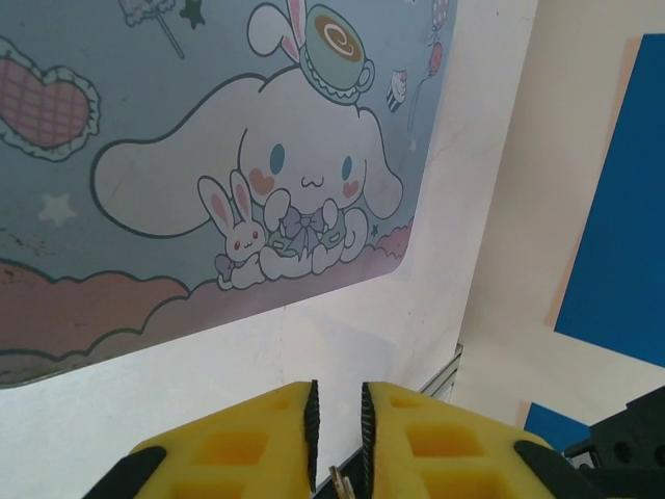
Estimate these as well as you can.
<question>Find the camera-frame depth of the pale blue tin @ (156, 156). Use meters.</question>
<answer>0.083 m</answer>
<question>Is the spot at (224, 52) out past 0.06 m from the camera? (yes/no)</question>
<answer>Yes</answer>
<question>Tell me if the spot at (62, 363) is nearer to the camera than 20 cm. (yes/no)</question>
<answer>Yes</answer>
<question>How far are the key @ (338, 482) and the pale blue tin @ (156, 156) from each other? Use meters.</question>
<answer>0.388 m</answer>
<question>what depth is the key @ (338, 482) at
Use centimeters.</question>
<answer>38.4 cm</answer>
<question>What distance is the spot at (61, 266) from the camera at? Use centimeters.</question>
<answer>7.3 cm</answer>
